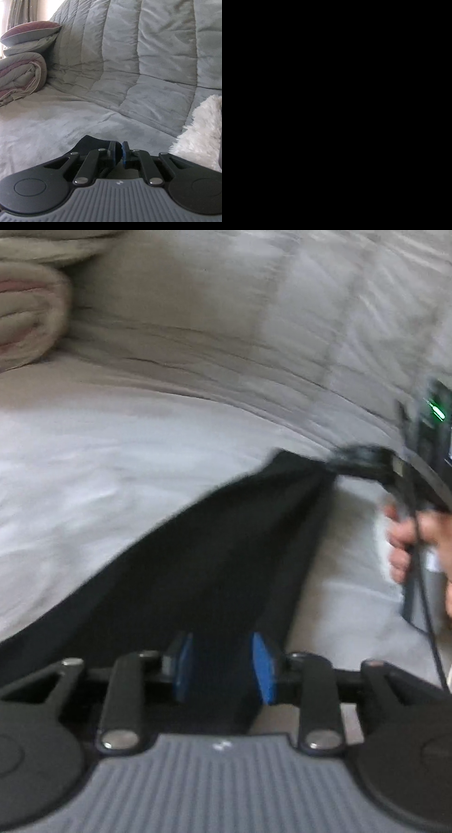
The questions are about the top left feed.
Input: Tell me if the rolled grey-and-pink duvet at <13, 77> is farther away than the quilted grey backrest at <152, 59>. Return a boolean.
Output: True
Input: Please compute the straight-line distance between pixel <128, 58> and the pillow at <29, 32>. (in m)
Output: Approx. 0.644 m.
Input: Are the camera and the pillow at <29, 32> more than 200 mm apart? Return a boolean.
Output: True
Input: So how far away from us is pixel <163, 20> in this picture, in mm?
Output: Approx. 207 mm.
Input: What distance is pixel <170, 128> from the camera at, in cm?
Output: Approx. 19.0 cm.
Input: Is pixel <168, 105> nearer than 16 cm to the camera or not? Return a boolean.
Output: False
